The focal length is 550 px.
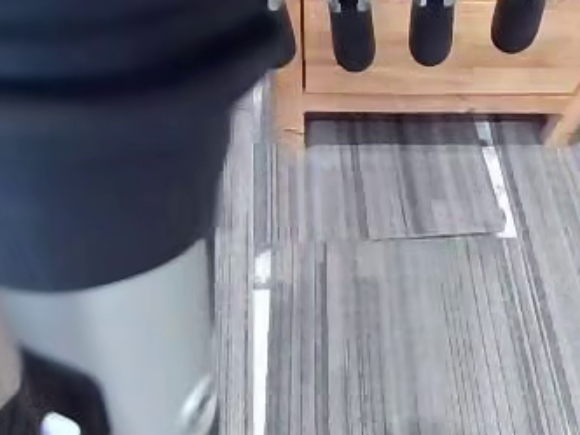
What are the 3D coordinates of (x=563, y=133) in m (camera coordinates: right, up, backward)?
(0.388, 0.118, -0.736)

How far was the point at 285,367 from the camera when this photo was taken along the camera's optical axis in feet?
2.048

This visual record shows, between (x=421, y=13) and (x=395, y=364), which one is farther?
(x=395, y=364)

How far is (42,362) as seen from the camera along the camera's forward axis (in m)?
0.079

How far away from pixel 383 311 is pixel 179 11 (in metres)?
0.624

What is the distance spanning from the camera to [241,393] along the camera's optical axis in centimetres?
61.3

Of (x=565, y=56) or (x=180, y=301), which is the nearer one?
(x=180, y=301)

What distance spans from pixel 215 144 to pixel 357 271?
622mm

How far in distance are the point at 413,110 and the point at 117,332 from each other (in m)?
0.667

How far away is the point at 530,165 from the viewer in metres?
0.743

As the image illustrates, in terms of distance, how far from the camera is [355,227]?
0.708m

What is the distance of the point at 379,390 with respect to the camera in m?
0.609

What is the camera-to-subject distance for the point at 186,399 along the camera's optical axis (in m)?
0.089

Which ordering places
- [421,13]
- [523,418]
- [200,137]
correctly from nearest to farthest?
[200,137] → [421,13] → [523,418]

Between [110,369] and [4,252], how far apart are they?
0.86 inches

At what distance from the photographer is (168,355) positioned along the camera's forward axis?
82 mm

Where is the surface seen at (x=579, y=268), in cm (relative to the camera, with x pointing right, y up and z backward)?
(36.7, -6.5, -66.9)

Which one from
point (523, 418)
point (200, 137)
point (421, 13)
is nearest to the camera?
point (200, 137)

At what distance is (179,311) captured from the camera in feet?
0.257

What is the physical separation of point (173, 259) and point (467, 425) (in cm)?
59.3

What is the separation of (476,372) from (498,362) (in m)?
0.030

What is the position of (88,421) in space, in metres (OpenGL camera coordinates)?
(-0.028, -0.028, -0.085)

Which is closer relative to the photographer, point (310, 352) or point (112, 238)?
point (112, 238)
